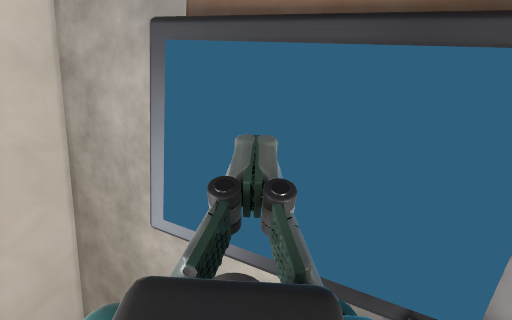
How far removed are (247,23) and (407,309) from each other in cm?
29.2

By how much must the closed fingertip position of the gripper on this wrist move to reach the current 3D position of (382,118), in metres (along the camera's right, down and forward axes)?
(0.099, -0.035, 0.045)

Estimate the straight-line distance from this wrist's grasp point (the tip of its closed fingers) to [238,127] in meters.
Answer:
0.10

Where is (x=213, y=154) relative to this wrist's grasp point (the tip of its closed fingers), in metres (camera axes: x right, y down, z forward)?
(-0.044, -0.008, 0.111)

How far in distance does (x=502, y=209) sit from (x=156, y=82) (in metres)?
0.33

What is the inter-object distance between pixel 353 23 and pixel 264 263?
23.9cm

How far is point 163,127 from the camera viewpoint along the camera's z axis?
0.27 meters

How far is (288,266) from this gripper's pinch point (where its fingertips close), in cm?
6.8

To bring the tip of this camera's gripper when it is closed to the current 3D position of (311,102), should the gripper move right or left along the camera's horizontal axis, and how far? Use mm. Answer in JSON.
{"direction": "right", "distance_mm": 48}

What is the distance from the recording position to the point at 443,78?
163mm

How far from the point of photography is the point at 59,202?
1799 millimetres

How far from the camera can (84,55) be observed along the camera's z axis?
4.978 ft

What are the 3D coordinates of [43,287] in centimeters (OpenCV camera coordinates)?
(-164.7, 98.8, 181.4)

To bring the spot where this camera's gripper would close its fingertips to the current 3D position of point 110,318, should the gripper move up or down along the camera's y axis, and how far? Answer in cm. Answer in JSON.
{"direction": "down", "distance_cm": 3.1}

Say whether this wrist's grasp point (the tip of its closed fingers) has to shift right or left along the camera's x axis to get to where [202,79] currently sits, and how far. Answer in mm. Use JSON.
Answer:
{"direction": "left", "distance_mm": 53}

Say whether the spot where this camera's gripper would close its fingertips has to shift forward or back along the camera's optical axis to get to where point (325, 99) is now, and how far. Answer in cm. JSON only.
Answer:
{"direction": "forward", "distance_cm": 5.8}

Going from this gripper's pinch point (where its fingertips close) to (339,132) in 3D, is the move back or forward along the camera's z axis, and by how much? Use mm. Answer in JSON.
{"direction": "forward", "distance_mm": 59}

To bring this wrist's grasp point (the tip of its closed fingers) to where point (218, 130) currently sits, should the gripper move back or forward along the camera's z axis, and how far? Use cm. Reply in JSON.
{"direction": "forward", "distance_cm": 10.3}

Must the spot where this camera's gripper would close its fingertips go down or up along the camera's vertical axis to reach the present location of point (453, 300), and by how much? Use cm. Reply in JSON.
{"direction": "down", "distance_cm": 11.0}

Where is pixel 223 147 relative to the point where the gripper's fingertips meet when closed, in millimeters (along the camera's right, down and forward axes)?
(-33, -15, 105)
